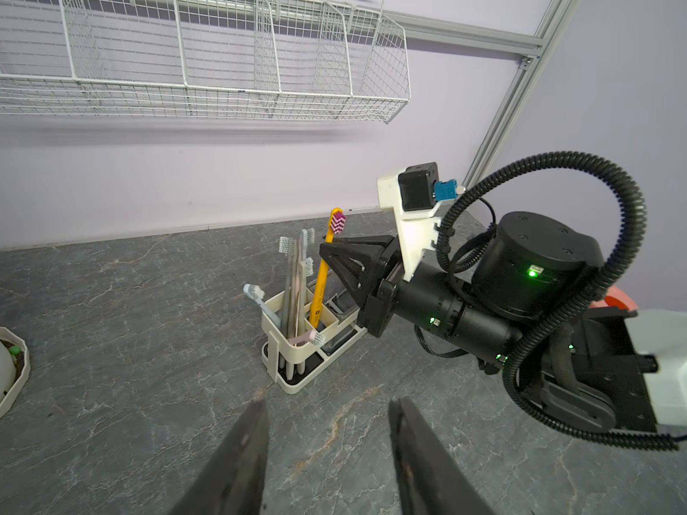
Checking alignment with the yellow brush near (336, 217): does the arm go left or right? right
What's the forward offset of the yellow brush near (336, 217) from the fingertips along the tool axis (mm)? about 221 mm
